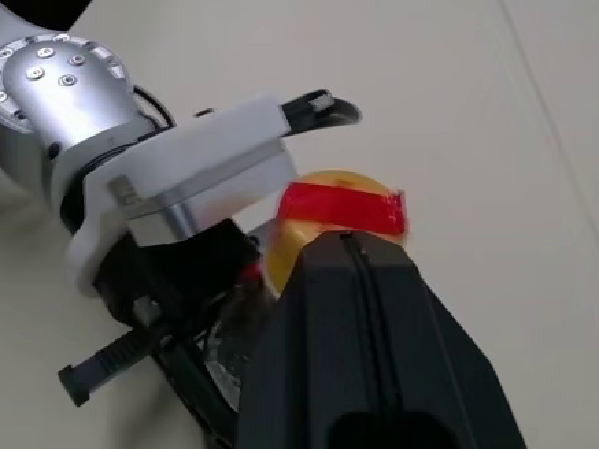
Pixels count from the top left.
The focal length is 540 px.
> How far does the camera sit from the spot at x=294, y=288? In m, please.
0.078m, roughly.
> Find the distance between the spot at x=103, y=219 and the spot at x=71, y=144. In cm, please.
Around 4.7cm.
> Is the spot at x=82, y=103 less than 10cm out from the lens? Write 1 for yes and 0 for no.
0
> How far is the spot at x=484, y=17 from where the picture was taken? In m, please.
Its depth is about 0.544m.
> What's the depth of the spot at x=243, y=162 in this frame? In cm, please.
Maybe 14.2cm.
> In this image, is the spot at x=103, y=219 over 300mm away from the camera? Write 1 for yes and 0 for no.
0
